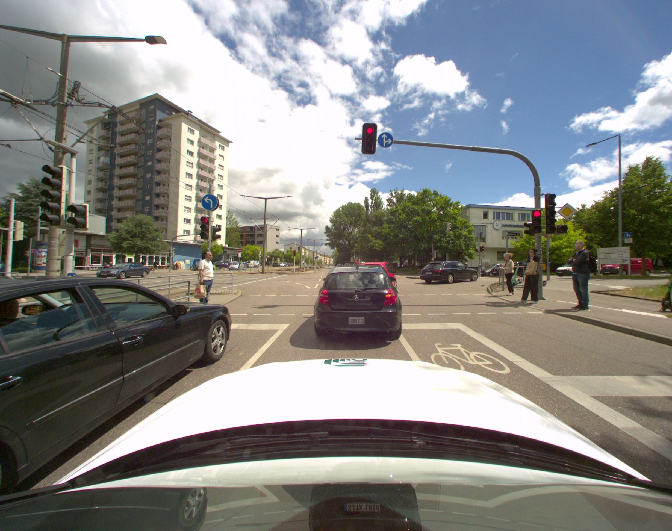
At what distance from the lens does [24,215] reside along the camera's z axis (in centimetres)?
5586

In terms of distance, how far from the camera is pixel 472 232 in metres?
35.9

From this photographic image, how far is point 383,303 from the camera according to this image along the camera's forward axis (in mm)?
4795

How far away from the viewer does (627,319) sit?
19.5ft

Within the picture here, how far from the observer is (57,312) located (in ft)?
7.83

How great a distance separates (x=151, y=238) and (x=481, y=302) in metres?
49.7

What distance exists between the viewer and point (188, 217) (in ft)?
213

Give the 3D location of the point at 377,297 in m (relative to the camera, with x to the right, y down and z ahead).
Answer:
(0.76, 0.56, 4.79)

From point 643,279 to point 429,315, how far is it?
60.9 ft

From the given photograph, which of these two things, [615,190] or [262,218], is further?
[262,218]

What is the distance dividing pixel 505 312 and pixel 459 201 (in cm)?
3351

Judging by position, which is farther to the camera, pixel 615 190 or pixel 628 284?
pixel 615 190

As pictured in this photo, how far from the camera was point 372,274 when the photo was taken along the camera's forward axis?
508 cm

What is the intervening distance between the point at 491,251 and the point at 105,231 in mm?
47455

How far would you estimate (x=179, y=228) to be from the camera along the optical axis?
206 feet

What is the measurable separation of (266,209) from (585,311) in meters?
32.1

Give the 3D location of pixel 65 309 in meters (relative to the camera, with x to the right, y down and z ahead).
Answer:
(-2.20, 0.35, 2.22)

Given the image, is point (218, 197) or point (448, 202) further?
point (448, 202)

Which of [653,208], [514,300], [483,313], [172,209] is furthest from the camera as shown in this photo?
[172,209]

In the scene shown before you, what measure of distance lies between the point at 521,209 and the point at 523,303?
42.5 metres

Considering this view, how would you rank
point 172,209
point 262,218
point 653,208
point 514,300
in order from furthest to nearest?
point 172,209, point 262,218, point 653,208, point 514,300

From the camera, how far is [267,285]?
1682cm

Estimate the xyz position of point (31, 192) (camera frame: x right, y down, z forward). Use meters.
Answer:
(-61.48, -14.51, 54.79)
